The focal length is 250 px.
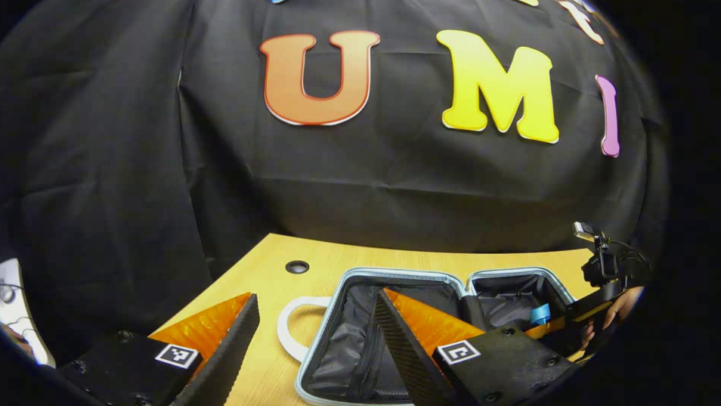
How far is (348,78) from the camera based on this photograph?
47.2cm

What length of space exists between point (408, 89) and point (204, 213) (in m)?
0.65

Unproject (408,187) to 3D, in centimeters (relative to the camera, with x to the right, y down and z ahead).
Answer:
(10.8, -3.9, 52.7)

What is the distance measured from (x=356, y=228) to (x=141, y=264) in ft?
1.93

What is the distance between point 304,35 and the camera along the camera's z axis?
0.45 meters

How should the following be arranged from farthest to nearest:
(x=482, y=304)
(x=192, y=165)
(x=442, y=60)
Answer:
(x=192, y=165), (x=442, y=60), (x=482, y=304)

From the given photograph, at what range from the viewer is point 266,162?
1.773 ft

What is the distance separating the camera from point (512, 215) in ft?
1.67

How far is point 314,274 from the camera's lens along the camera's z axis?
1.464 ft

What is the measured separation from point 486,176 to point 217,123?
665 mm

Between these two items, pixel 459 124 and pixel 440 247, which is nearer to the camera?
pixel 459 124

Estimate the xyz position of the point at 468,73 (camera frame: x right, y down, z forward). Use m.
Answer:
(0.256, -0.316, 0.424)

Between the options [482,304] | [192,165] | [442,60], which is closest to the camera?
[482,304]

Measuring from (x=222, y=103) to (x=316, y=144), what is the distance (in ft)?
0.91

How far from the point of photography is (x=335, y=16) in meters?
0.42

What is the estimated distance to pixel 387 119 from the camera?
0.49 meters

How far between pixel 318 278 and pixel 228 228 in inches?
14.09

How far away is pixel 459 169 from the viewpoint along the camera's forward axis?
49.7cm

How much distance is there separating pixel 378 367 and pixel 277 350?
0.437 feet

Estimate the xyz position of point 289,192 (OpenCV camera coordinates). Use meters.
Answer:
(-0.172, -0.029, 0.562)

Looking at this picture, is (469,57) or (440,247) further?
(440,247)

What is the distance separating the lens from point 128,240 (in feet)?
1.24

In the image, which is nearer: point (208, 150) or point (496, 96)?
point (496, 96)
